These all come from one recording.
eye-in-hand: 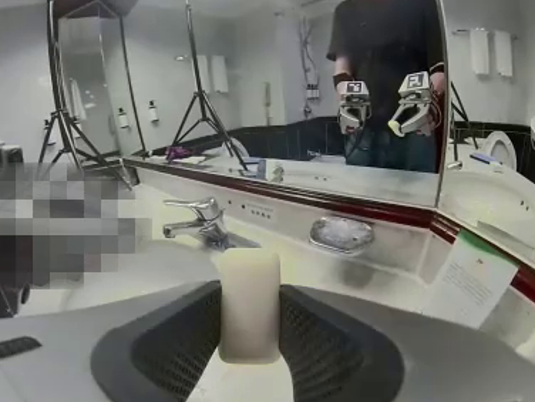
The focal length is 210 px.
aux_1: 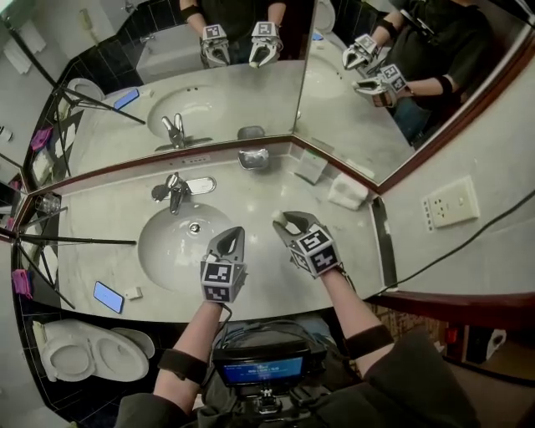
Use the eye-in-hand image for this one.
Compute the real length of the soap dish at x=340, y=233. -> Roughly 107 millimetres
